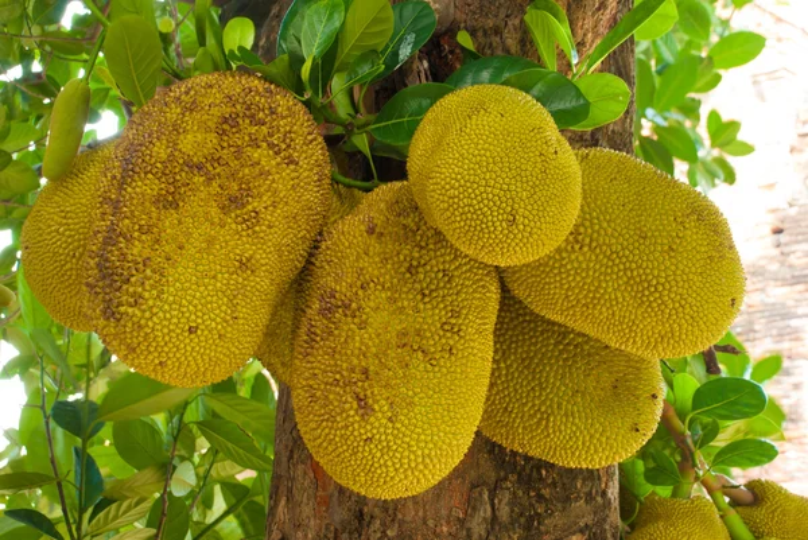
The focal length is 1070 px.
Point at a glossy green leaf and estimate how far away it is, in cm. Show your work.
Location: (139, 397)
Endpoints: (98, 408), (194, 389)
Size in the image = √((194 - 98)² + (408 - 389)²) = 98 px
True size ≈ 13.1 cm
Depth = focal length · true size / size in the image = 1070 · 13.1 / 98 = 143.0 cm
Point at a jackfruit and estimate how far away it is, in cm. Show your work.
Location: (204, 225)
Endpoints: (150, 376), (257, 77)
Size in the image = √((257 - 150)² + (376 - 77)²) = 318 px
True size ≈ 34.5 cm
Depth = focal length · true size / size in the image = 1070 · 34.5 / 318 = 116.1 cm
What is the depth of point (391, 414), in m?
1.095
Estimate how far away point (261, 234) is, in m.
1.174
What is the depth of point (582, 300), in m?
1.165
